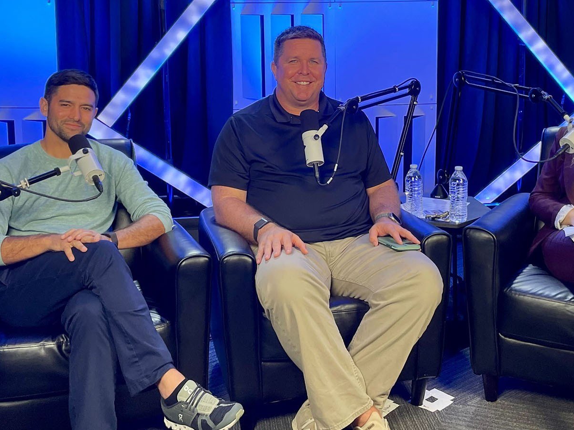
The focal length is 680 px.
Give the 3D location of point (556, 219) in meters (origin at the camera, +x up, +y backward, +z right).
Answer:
(-0.02, -2.28, 0.92)

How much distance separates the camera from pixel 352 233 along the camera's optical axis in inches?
93.2

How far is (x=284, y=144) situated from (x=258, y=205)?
0.76 feet

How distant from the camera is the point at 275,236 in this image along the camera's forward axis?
2.08 metres

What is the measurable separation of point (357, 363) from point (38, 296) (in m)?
0.92

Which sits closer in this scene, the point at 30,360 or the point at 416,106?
the point at 30,360

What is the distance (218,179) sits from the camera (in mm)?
2352

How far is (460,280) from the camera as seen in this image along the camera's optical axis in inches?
121

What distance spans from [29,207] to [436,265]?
4.29 ft

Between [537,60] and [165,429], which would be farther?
[537,60]

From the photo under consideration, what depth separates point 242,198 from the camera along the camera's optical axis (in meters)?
2.37

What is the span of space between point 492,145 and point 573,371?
78.0 inches

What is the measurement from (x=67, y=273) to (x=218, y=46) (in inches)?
72.1

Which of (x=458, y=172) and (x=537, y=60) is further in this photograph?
(x=537, y=60)

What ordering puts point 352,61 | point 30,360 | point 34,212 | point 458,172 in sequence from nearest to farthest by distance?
point 30,360
point 34,212
point 458,172
point 352,61

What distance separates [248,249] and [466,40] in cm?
218

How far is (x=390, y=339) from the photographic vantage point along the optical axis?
1.97 metres

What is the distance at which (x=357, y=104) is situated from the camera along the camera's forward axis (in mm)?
2333

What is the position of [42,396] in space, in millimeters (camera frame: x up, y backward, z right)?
(-501, -1918, -672)

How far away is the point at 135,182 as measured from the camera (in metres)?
2.40

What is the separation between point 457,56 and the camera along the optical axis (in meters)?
3.66

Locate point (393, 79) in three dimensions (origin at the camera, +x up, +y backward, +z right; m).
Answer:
(0.70, -3.52, 0.55)

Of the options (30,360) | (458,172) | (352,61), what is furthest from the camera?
(352,61)
